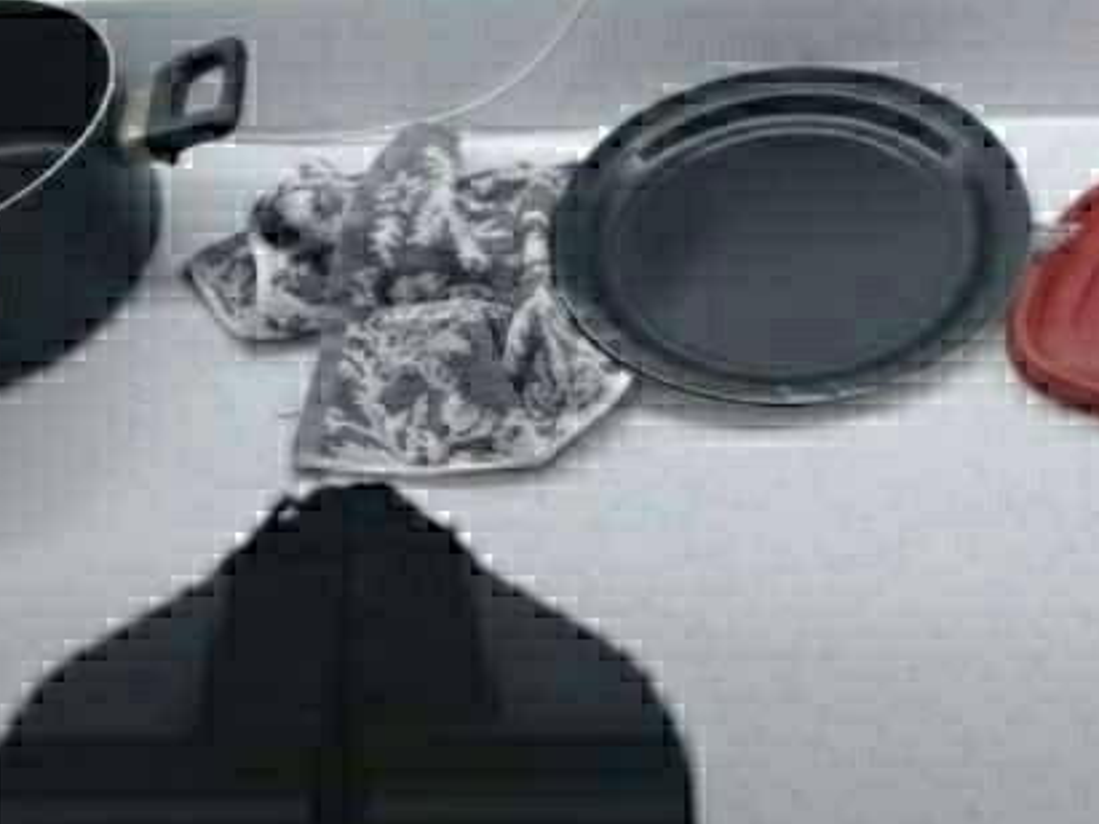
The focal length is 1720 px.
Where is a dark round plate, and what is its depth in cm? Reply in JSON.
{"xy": [784, 236], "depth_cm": 81.5}
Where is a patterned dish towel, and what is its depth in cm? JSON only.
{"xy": [458, 367], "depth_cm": 78.2}
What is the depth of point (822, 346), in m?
0.769
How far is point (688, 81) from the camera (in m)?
0.883
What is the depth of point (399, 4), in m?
0.888
